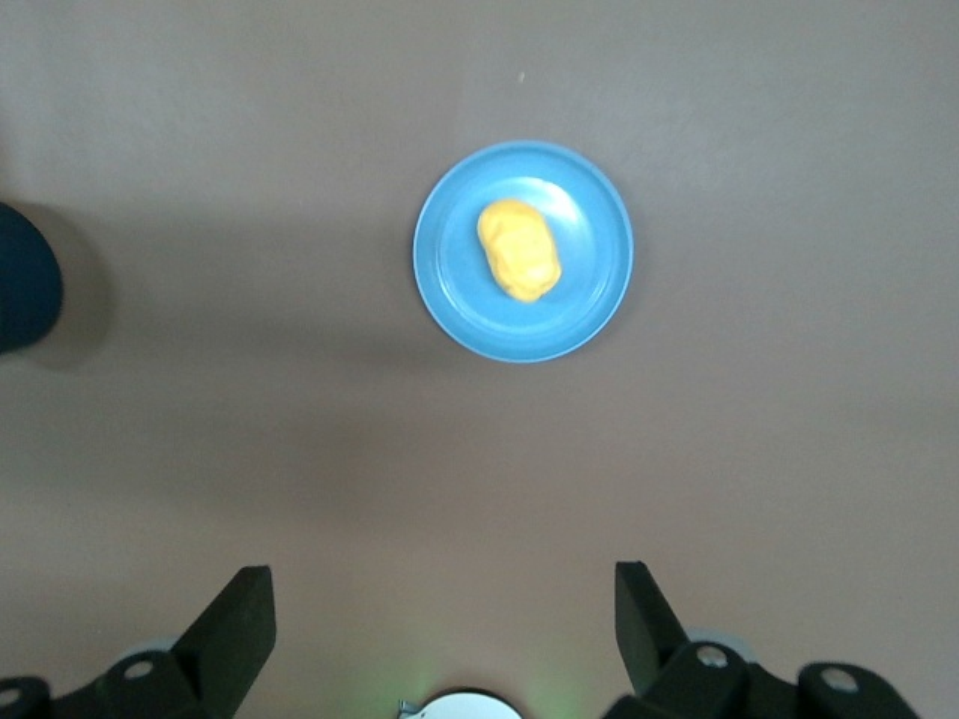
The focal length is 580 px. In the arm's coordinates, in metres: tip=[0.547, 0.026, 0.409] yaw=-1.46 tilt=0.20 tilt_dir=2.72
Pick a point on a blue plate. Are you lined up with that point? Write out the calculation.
Blue plate: pixel (504, 328)
Where the gripper would land: (511, 304)
Gap right in the picture ≈ -0.007 m
Gap up in the picture ≈ -0.023 m
Picture right, in the arm's axes = (cos(yaw), sin(yaw)) = (cos(-1.46), sin(-1.46)) = (0.111, -0.994)
Picture up, in the arm's axes = (-sin(yaw), cos(yaw)) = (0.994, 0.111)
Move = gap right × picture right + gap up × picture up = -0.007 × (0.111, -0.994) + (-0.023) × (0.994, 0.111) = (-0.024, 0.004) m
New position = tip + move = (0.547, 0.026) + (-0.024, 0.004) = (0.523, 0.030) m
Distance to move = √((-0.024)² + 0.004²) = 0.024 m
Lined up (within 0.02 m)? 0.024 ≥ 0.02, so no
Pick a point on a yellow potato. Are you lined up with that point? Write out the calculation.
Yellow potato: pixel (514, 232)
Where the gripper would land: (511, 304)
Gap right in the picture ≈ 0.005 m
Gap up in the picture ≈ 0.069 m
Picture right, in the arm's axes = (cos(yaw), sin(yaw)) = (cos(-1.46), sin(-1.46)) = (0.111, -0.994)
Picture up, in the arm's axes = (-sin(yaw), cos(yaw)) = (0.994, 0.111)
Move = gap right × picture right + gap up × picture up = 0.005 × (0.111, -0.994) + 0.069 × (0.994, 0.111) = (0.069, 0.003) m
New position = tip + move = (0.547, 0.026) + (0.069, 0.003) = (0.616, 0.029) m
Distance to move = √(0.069² + 0.003²) = 0.069 m
Lined up (within 0.02 m)? 0.069 ≥ 0.02, so no
